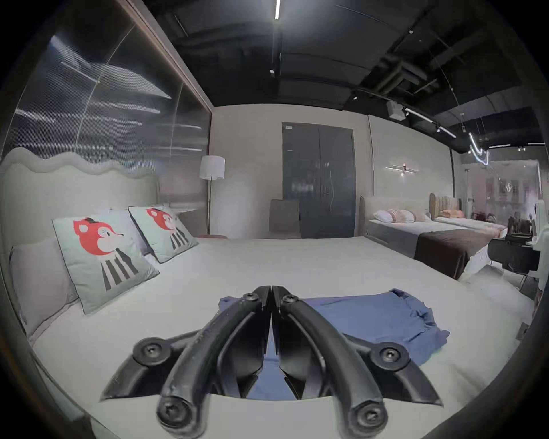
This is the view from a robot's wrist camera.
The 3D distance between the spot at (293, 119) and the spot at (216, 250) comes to 9.2 ft.
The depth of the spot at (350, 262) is 2.7 ft.
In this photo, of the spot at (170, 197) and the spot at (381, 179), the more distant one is the spot at (381, 179).
